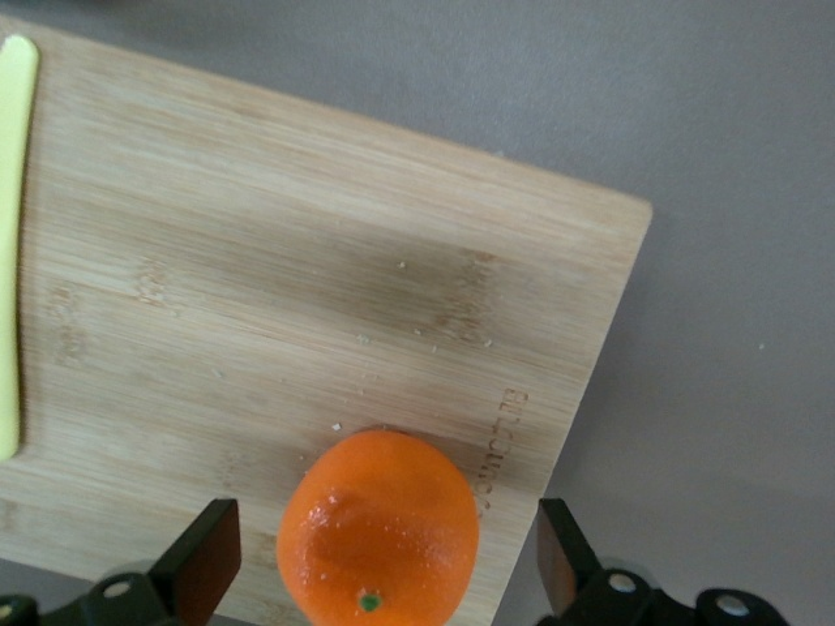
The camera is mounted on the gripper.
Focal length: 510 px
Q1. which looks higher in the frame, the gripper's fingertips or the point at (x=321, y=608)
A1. The gripper's fingertips are higher in the frame.

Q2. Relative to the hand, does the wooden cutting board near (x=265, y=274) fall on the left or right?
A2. That's left.

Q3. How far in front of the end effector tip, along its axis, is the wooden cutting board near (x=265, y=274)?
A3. 38 mm forward.

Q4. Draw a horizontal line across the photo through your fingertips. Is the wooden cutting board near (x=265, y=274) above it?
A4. Yes.

